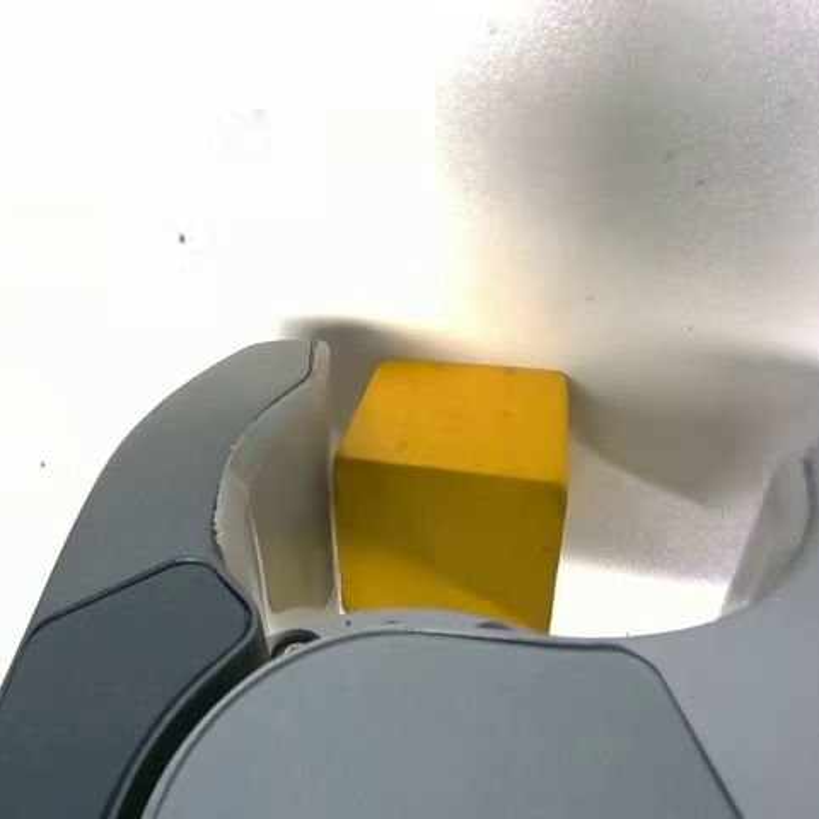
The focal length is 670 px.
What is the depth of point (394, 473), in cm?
11.6
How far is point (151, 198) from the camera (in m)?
0.147
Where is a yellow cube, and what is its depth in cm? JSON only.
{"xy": [453, 456], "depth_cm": 11.5}
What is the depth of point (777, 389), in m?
0.126
